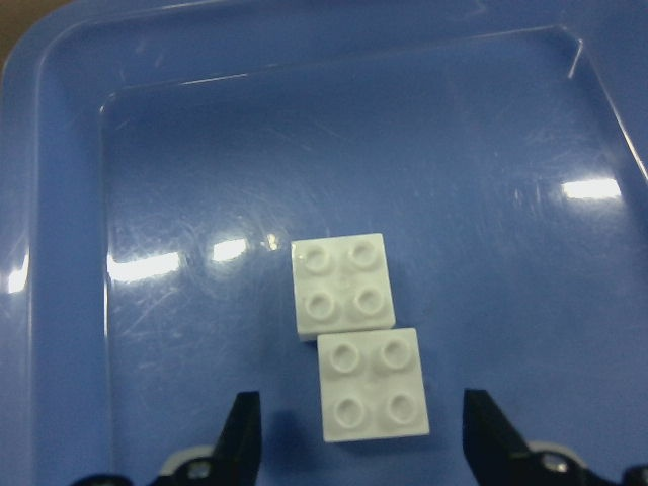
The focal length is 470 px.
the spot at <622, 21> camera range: 0.19m
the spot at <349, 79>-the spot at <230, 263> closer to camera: the spot at <230, 263>
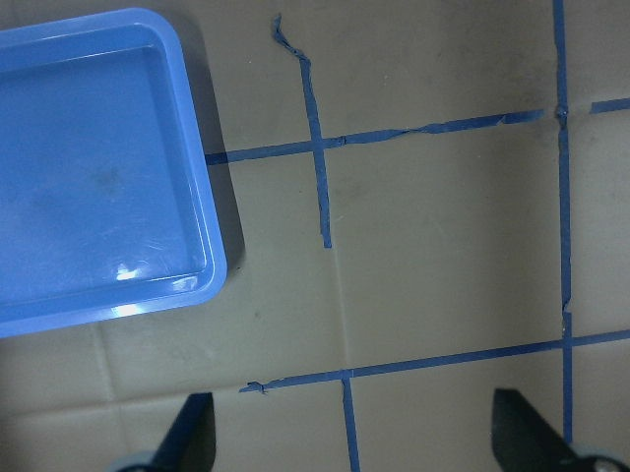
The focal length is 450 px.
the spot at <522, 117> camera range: 0.43m
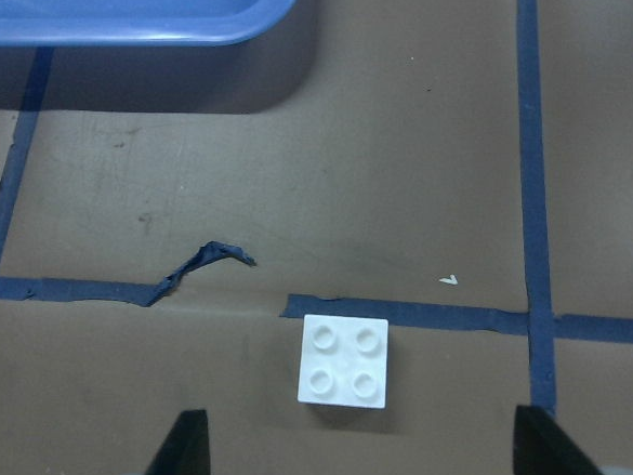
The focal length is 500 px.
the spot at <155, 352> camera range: 0.21m
